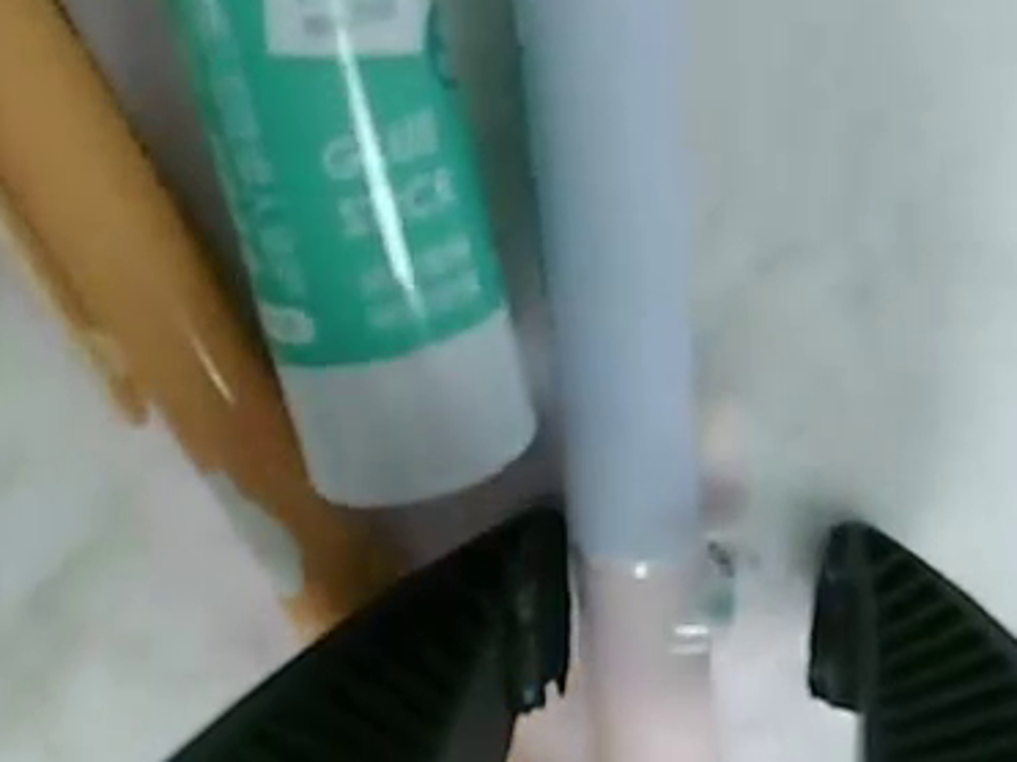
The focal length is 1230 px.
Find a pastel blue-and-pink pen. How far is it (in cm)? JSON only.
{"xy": [612, 264], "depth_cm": 10.8}
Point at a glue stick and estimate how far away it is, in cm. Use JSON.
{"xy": [330, 97], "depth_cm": 9.2}
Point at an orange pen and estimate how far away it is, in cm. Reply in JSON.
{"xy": [69, 239], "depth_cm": 10.4}
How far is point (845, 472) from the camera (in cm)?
12.7
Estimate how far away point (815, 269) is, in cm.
11.8
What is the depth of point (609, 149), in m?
0.10
